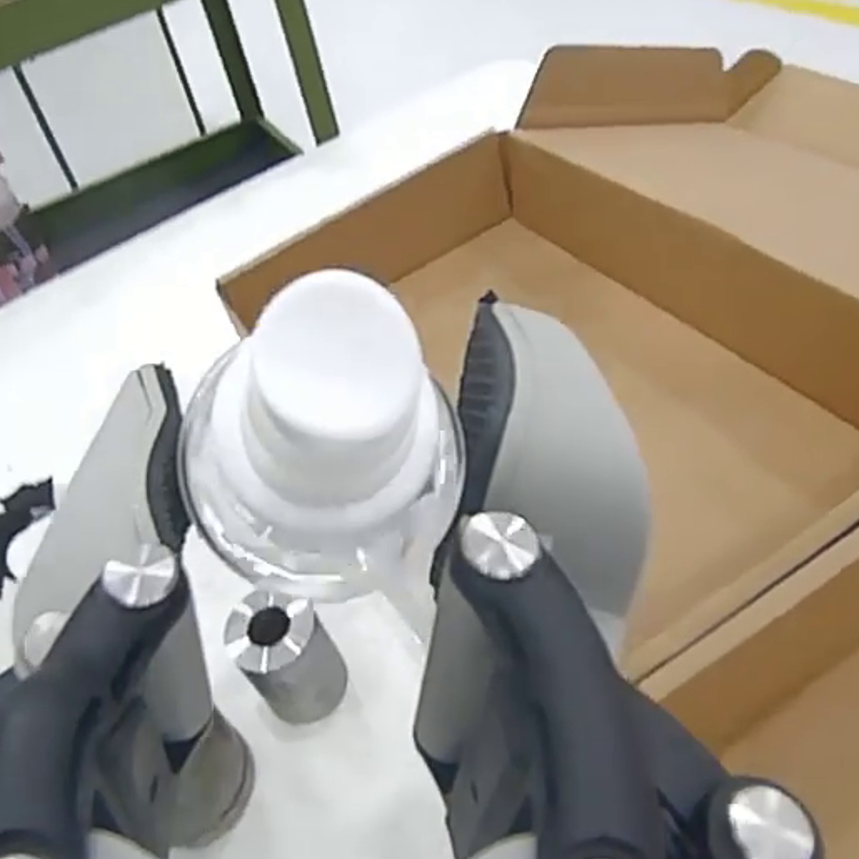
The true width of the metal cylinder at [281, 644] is 3 centimeters.
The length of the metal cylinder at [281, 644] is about 6 centimeters.
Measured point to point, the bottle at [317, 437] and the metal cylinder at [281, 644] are 24 centimeters apart.
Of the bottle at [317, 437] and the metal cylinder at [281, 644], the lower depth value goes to the bottle.
